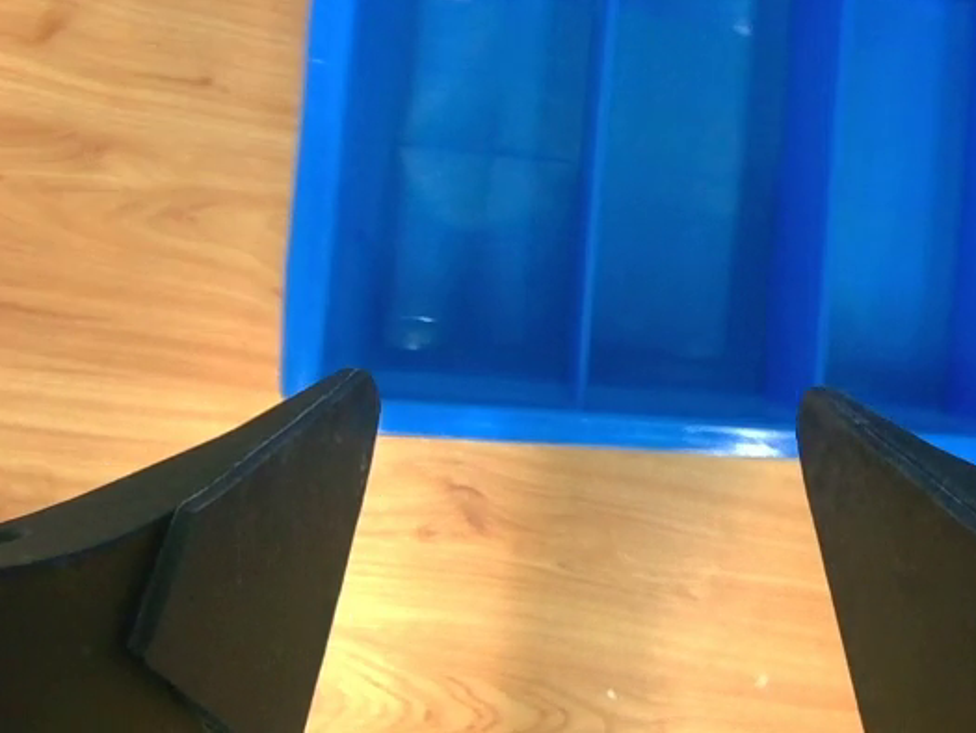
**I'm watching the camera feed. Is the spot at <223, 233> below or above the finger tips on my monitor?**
above

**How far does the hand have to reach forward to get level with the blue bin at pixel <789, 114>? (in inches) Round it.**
7 in

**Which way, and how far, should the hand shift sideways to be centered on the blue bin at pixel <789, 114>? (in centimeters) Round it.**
8 cm right

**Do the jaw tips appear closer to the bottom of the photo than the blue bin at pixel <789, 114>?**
yes

